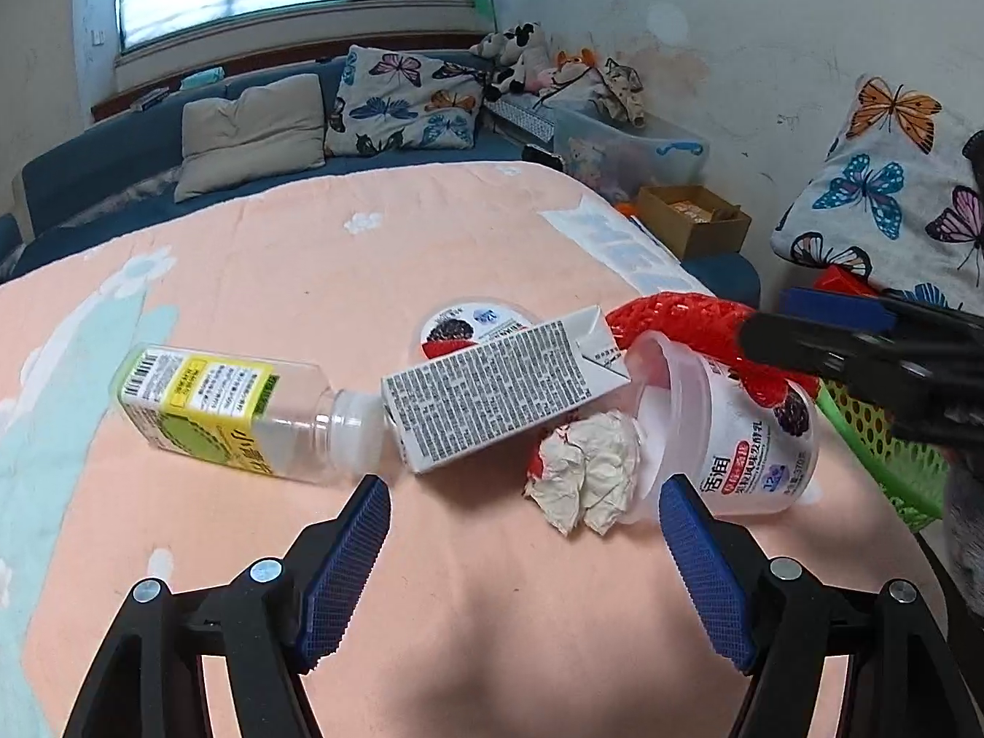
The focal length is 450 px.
need distance the yellow label located at (230, 413) to the white yogurt cup located at (733, 438)
[A] 46 cm
[B] 22 cm
=> B
Which one is closer up, the crumpled tissue located at (587, 470) or the peach blanket located at (303, 277)?
[A] the peach blanket
[B] the crumpled tissue
=> B
Would you say the crumpled tissue located at (587, 470) is wider than 3 cm?
[A] Yes
[B] No
=> A
Let me know the depth of the round lid located at (467, 328).
[A] 28 cm
[B] 59 cm
=> A
How far should the jaws open to grab the grey carton located at (493, 391)?
[A] 7 cm
[B] 3 cm
[C] 10 cm
[D] 4 cm
=> D
